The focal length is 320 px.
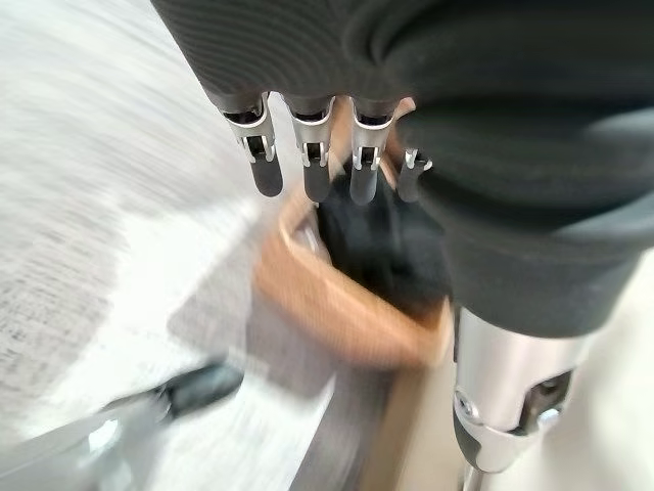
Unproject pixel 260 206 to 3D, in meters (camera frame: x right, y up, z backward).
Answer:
(-0.151, 0.113, -0.641)

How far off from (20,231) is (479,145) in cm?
64.5

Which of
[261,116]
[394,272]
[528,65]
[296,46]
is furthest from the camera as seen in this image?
[394,272]

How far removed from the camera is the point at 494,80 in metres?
0.049

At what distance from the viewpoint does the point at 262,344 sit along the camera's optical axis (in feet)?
1.868

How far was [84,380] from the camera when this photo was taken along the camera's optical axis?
452 millimetres

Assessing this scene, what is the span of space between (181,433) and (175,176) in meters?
0.433

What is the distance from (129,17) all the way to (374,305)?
742 millimetres

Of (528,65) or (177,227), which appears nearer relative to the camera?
(528,65)

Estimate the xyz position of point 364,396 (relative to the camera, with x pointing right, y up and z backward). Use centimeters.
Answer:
(5.8, -26.3, -62.3)

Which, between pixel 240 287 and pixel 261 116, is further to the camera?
pixel 240 287

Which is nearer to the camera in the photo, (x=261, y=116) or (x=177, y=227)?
(x=261, y=116)

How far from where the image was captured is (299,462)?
21.26 inches

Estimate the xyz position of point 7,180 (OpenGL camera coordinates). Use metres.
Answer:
(-0.497, 0.123, -0.480)

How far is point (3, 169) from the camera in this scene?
0.482 m

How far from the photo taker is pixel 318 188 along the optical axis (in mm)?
180

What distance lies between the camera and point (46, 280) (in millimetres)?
467

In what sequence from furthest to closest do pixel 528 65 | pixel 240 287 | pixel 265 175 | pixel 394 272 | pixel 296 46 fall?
1. pixel 240 287
2. pixel 394 272
3. pixel 265 175
4. pixel 296 46
5. pixel 528 65

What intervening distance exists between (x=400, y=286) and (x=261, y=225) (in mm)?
321

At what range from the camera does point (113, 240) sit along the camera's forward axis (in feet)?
1.699

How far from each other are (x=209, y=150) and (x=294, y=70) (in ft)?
2.047

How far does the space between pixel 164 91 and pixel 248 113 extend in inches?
25.45

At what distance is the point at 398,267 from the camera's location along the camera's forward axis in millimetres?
427
